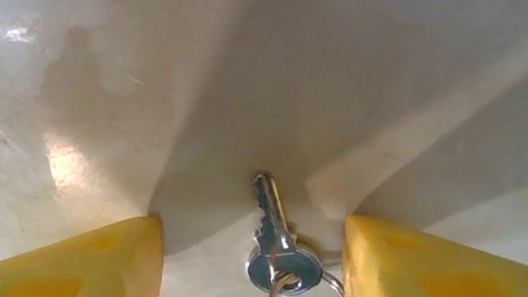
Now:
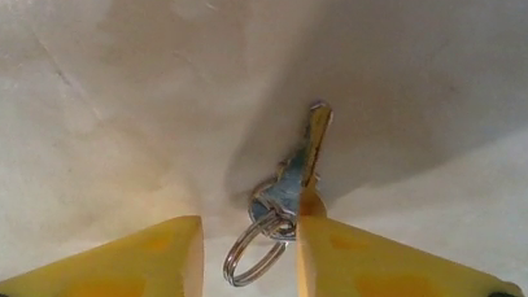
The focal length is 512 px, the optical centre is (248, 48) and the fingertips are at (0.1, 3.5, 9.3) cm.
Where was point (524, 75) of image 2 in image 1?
[460, 141]
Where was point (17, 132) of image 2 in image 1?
out of view
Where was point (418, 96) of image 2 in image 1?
[355, 162]
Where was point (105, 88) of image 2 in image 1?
[49, 155]
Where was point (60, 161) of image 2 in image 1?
[14, 220]
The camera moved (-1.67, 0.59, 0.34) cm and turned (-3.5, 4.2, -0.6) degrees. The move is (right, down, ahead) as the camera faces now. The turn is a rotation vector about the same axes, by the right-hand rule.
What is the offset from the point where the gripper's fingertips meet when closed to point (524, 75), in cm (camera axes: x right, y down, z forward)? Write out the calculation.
Same point in image 1: (460, 141)
Lens distortion: small
Without the rotation = (460, 141) rotated by (3.5, -4.2, 0.6) degrees = (415, 109)
Disparity in x = 415 − 524 = -109 px
Pixels from centre = 415 − 248 = 167 px
Depth = (focal length × move right − pixels from centre × move ahead) / disparity = (512 × (-1.67) − 167 × 0.34) / (-109) = (-855.04 − 56.78) / (-109) = -911.82 / (-109) = 8.4 cm
Right of the camera = (x − centre x) × depth / focal length = (524 − 248) × 8.4 / 512 = 4.5 cm
Down from the camera = (y − centre y) × depth / focal length = (75 − 48) × 8.4 / 512 = 0.4 cm
Offset = (right, down, depth) − fingertips = (4.5, 0.4, 8.4) − (0.1, 3.5, 9.3) = (4.4, -3.1, -0.9) cm
If I closed now, would that point be between the fingertips? no
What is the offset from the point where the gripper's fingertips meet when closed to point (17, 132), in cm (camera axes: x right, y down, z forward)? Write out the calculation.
Same point in image 1: out of view, so can't triangulate
Estimated depth ≈ 7.9 cm
Right of the camera = (x − centre x) × depth / focal length = (17 − 248) × 7.9 / 512 = -3.6 cm
Down from the camera = (y − centre y) × depth / focal length = (132 − 48) × 7.9 / 512 = 1.3 cm
Offset = (right, down, depth) − fingertips = (-3.6, 1.3, 7.9) − (0.1, 3.5, 9.3) = (-3.7, -2.2, -1.4) cm
If I closed now, would that point be between the fingertips? no
